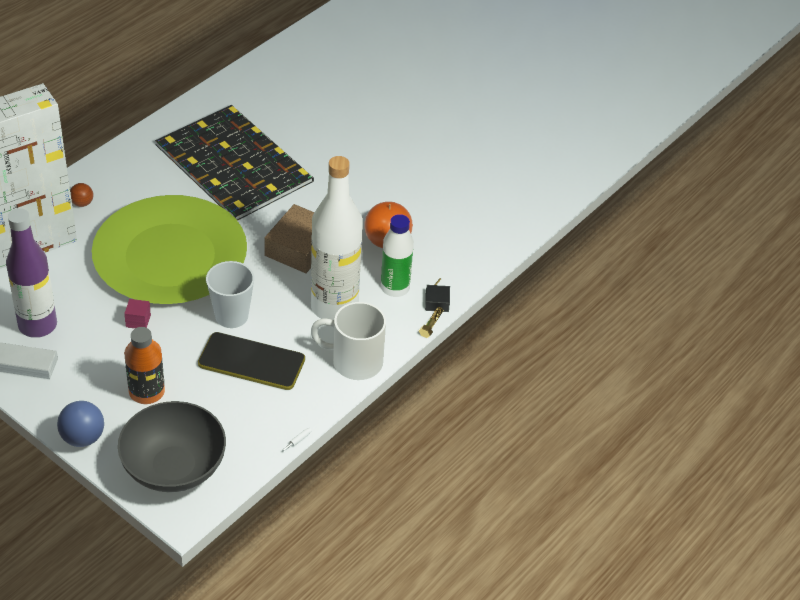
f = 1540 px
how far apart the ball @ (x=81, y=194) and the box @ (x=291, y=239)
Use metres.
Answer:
I'd say 0.36 meters.
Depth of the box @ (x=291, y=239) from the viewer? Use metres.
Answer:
The depth is 2.47 meters.
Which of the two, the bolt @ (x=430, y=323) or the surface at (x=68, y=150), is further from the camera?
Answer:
The surface at (x=68, y=150), I'd say.
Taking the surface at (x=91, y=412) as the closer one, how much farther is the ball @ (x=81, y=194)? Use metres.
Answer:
About 0.34 meters.
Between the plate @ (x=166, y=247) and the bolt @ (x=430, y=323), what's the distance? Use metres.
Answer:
Around 0.46 meters.
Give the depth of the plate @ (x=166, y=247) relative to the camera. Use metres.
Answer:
The camera is 2.50 meters from the plate @ (x=166, y=247).
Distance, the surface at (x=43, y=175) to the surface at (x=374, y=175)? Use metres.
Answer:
roughly 0.58 meters
